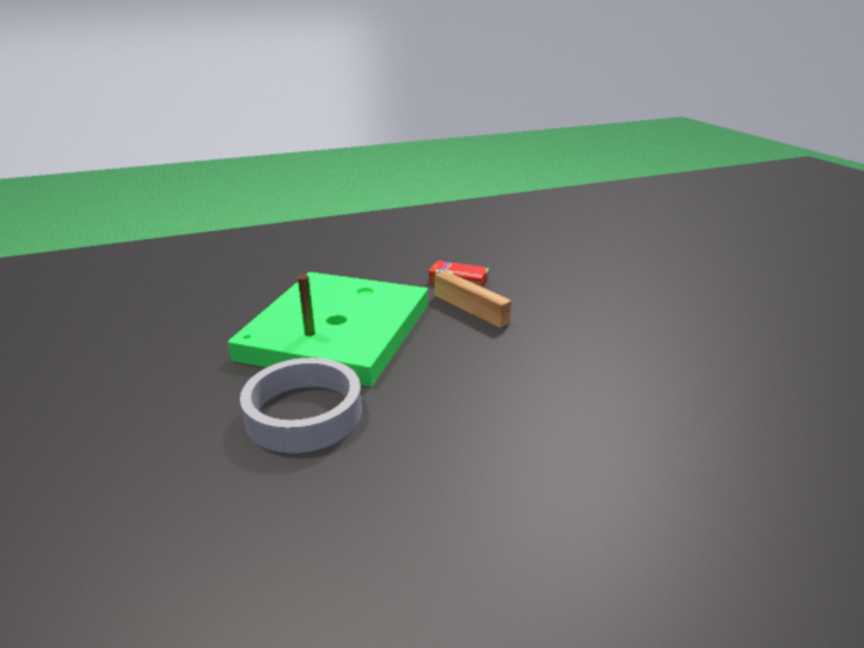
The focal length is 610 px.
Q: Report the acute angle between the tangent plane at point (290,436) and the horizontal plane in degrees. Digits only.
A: 90
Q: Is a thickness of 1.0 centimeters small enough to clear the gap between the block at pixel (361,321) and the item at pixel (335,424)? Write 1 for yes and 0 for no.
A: 0
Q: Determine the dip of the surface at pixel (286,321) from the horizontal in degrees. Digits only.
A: 0
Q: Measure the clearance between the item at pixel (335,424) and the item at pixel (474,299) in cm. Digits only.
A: 17.2
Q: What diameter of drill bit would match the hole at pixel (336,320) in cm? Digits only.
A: 2.1
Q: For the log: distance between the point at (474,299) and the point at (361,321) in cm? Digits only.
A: 12.0
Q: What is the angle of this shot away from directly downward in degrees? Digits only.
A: 61
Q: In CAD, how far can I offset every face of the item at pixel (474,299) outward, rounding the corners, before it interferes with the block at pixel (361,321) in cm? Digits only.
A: 2.0
